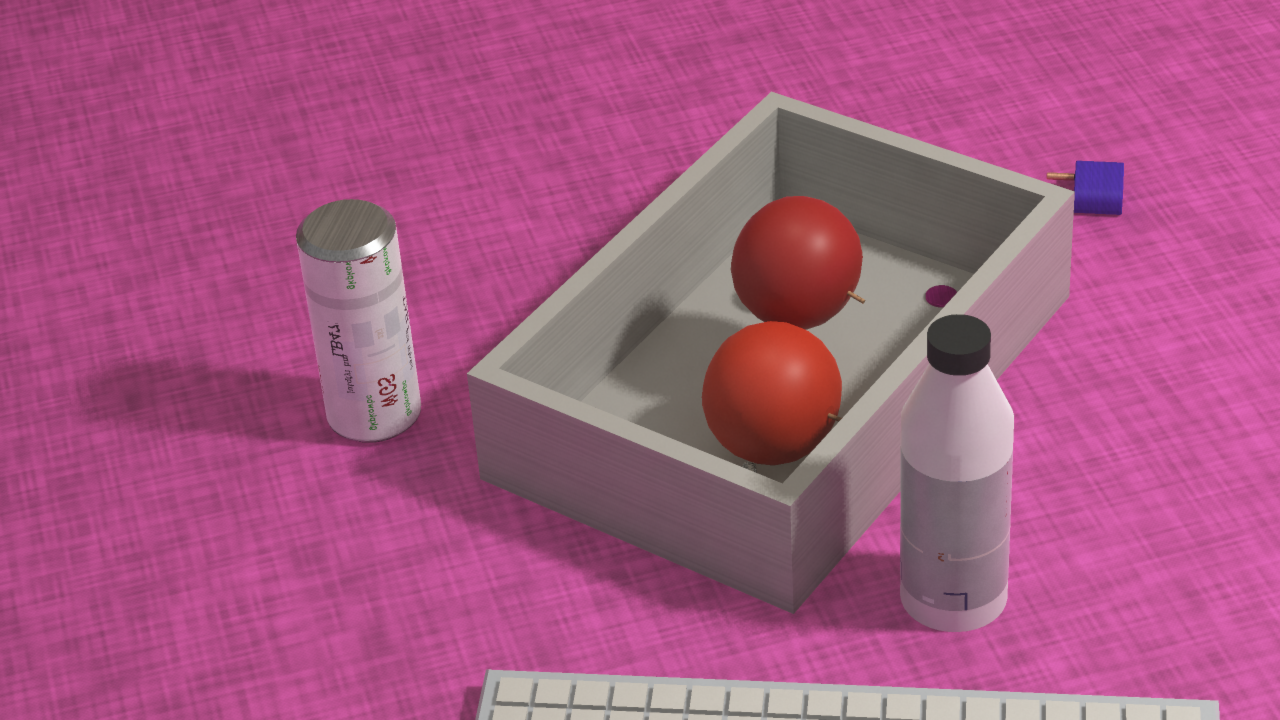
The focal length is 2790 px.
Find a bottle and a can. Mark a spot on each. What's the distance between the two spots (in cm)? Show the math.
Bottle: pixel (956, 483), depth ≈ 134.3 cm
Can: pixel (359, 319), depth ≈ 148.4 cm
Gap in the image plane ≈ 31.2 cm
Depth gap = 148.4 - 134.3 = 14.1 cm
Distance = √(gap in the image plane² + depth gap²) = √(31.2² + 14.1²) = 34.2 cm
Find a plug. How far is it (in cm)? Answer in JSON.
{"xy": [1096, 186], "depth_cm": 165.9}
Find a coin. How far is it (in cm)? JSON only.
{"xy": [939, 295], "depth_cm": 160.8}
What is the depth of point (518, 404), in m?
1.458
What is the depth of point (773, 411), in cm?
145.7
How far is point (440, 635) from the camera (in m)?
1.426
